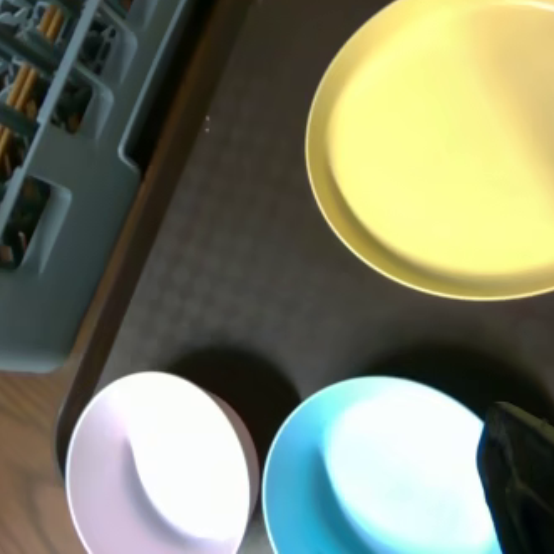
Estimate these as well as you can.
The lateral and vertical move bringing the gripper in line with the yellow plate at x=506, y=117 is 0.165 m right and 0.014 m up.
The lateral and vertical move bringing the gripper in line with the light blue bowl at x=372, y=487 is 0.090 m right and 0.169 m down.
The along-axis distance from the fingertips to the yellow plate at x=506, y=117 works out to 0.231 m.
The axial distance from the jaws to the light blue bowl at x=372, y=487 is 0.143 m.
